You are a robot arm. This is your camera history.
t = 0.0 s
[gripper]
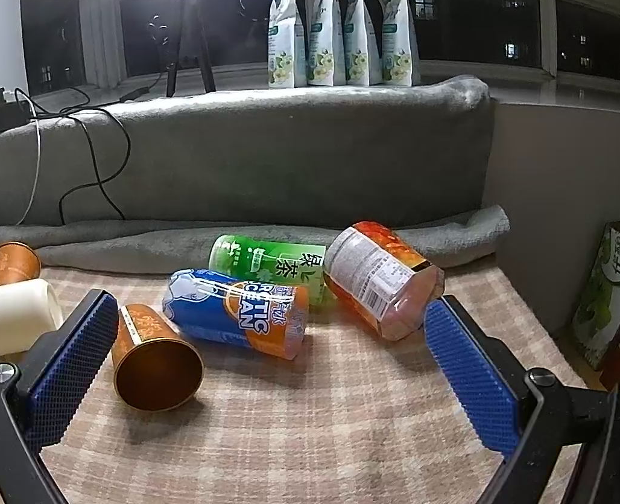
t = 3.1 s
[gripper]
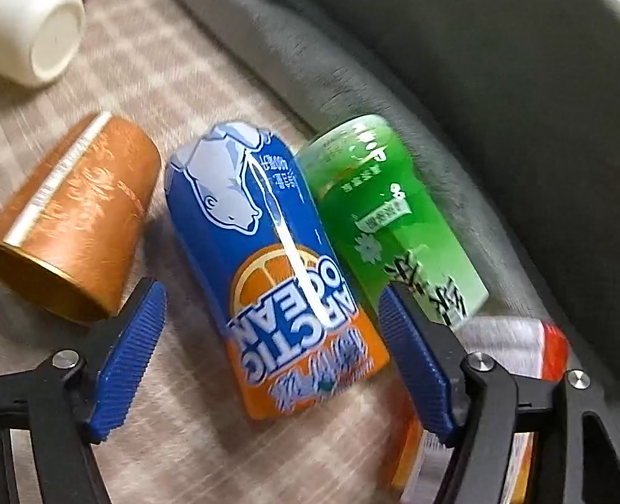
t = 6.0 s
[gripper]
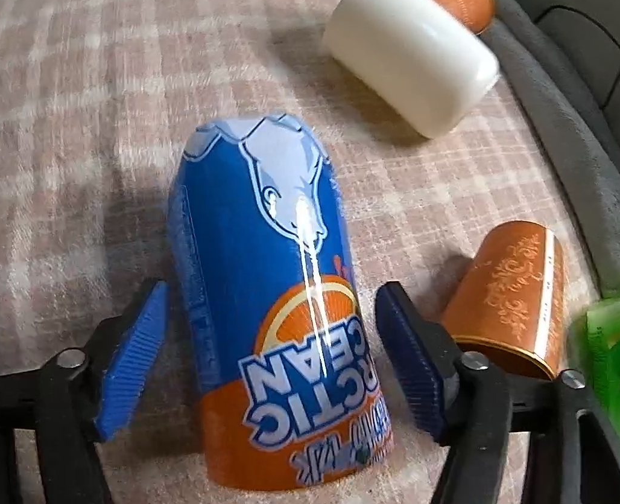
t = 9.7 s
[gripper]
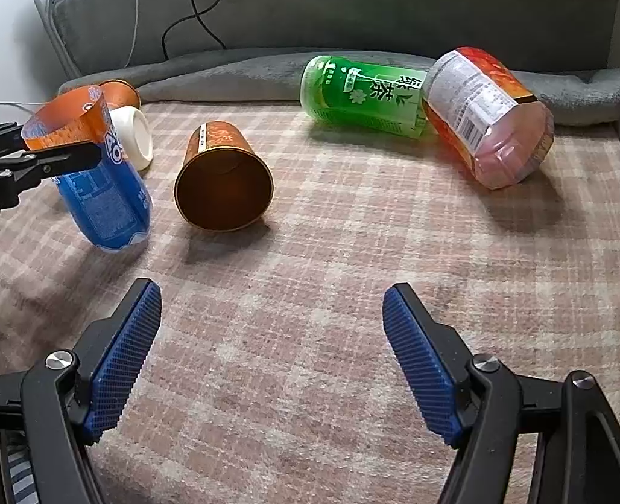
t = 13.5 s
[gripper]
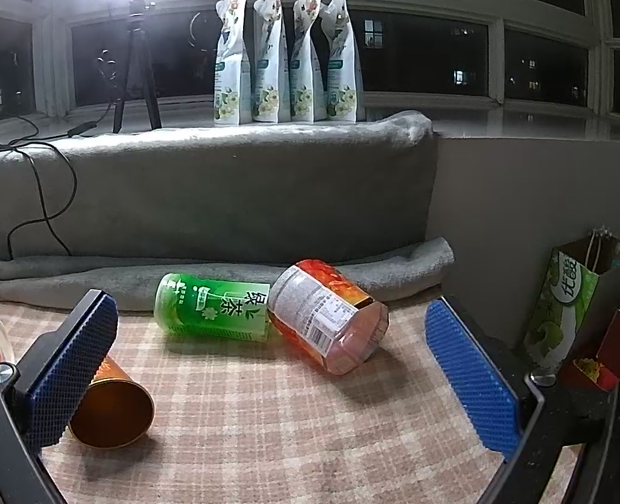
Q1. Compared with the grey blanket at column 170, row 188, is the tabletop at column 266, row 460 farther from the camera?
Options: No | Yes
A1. No

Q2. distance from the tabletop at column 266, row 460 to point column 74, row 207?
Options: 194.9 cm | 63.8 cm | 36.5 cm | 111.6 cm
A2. 36.5 cm

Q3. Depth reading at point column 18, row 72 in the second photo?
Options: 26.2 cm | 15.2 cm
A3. 15.2 cm

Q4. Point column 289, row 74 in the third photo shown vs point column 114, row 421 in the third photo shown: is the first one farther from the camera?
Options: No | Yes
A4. Yes

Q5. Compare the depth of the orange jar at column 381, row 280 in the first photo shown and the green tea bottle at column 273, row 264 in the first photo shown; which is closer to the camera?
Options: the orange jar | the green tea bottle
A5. the orange jar

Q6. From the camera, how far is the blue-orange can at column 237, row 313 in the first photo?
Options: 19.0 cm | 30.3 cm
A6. 30.3 cm

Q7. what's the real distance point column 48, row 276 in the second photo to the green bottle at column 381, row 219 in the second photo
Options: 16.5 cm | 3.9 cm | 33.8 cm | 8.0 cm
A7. 16.5 cm

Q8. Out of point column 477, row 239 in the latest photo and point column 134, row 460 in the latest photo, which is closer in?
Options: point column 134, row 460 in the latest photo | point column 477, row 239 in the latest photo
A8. point column 134, row 460 in the latest photo

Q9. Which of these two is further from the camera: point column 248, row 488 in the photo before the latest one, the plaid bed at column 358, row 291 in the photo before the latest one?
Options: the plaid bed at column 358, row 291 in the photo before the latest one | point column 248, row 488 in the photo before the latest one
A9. the plaid bed at column 358, row 291 in the photo before the latest one

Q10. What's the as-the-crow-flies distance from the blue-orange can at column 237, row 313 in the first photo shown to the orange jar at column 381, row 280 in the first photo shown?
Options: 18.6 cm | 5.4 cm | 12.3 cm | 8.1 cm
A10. 12.3 cm

